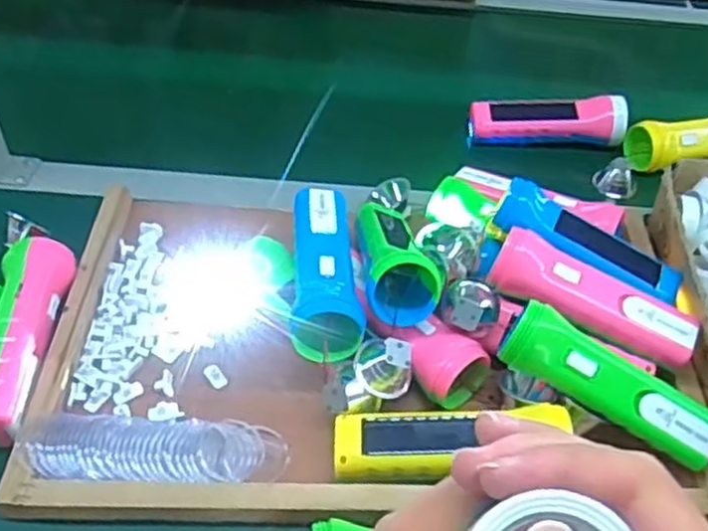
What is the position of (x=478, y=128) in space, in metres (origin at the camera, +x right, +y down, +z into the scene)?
(0.130, -0.143, 0.774)

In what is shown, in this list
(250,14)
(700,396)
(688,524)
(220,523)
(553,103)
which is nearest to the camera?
(688,524)

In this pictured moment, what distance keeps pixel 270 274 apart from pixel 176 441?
139 millimetres

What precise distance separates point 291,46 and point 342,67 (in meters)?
0.078

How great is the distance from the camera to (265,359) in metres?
0.567

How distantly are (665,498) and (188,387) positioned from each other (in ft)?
1.338

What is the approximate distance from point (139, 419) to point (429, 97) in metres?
0.696

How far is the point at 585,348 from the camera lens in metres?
0.496

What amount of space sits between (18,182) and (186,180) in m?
0.149

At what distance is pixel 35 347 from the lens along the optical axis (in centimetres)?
53.7

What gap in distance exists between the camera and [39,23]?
1039mm

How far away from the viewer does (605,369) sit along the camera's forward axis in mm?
494

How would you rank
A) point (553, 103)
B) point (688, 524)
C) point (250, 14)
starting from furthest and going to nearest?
point (250, 14), point (553, 103), point (688, 524)

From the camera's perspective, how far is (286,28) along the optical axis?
42.13 inches

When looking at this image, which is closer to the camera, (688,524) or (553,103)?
(688,524)

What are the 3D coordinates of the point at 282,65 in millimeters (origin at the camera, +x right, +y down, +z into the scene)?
(-102, -290, 1087)

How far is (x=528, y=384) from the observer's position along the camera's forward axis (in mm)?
540

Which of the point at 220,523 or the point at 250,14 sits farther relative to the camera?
the point at 250,14

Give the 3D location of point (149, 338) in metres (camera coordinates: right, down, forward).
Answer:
(-0.154, 0.055, 0.574)

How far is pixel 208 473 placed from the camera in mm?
500

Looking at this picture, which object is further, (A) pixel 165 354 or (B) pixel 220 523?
(A) pixel 165 354

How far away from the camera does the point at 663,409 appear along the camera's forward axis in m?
0.488

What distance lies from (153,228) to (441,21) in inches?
22.30
